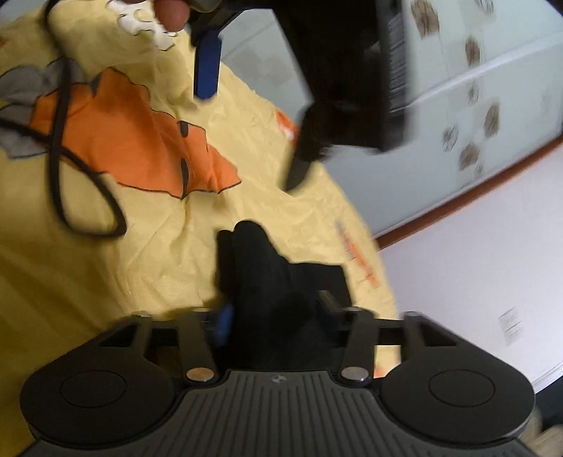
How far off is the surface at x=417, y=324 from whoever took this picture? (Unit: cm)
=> 7.9 centimeters
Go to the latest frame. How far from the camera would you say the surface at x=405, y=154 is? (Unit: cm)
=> 93.3 centimeters
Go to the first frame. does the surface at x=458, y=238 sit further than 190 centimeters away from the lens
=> no
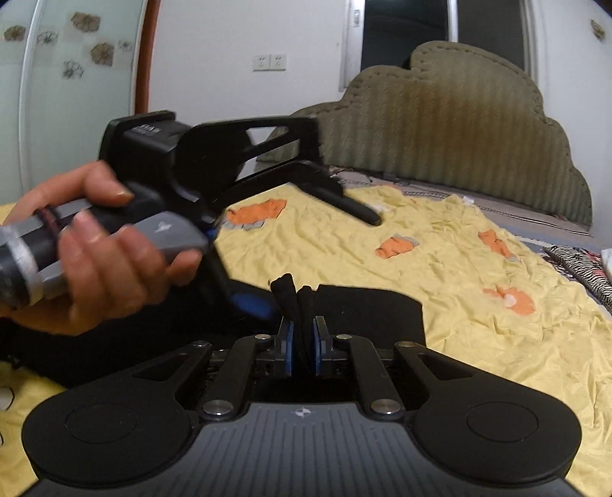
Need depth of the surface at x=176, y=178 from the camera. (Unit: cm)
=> 15.9 centimeters
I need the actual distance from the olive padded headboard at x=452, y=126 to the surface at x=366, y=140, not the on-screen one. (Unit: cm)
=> 45.1 centimeters
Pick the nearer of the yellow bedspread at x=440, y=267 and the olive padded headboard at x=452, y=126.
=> the yellow bedspread
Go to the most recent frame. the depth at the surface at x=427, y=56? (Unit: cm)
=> 104.5 centimeters
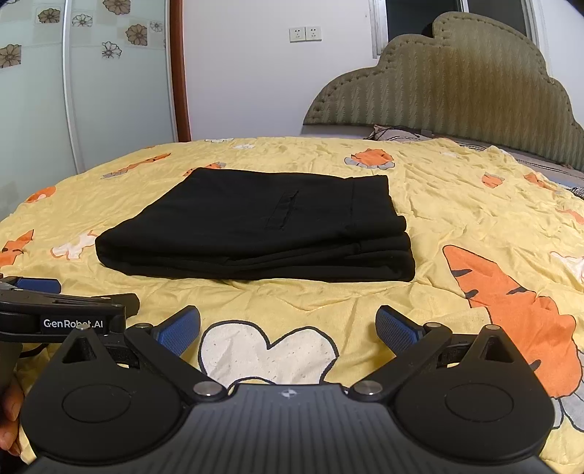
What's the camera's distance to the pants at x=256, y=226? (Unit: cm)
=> 22.3 centimeters
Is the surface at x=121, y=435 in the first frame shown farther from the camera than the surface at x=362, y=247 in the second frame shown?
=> no
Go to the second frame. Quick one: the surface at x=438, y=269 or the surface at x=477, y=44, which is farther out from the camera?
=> the surface at x=477, y=44
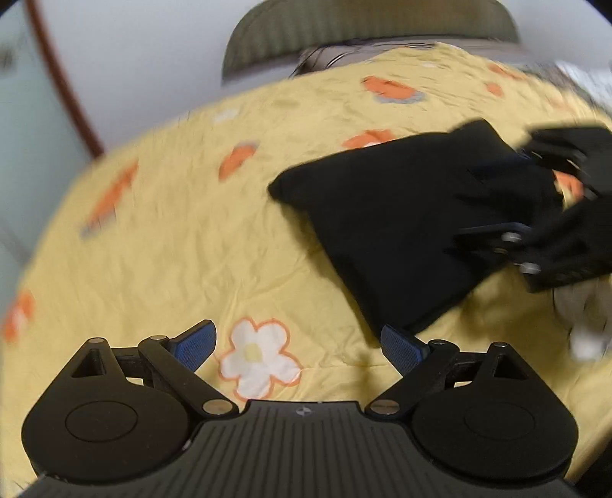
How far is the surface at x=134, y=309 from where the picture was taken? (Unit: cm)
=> 24.9 centimeters
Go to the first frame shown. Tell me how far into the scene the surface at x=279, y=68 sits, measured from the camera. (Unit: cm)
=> 59.5 centimeters
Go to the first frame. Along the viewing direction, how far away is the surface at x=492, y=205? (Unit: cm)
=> 113.3 centimeters
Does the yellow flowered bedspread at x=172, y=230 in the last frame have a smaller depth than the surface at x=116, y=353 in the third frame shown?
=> no
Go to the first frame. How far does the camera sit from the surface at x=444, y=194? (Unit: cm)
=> 120.7 centimeters
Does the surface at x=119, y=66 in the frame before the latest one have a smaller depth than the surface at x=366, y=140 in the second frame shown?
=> yes
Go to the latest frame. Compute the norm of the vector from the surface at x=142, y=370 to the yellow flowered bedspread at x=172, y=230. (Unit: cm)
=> 26.2 centimeters
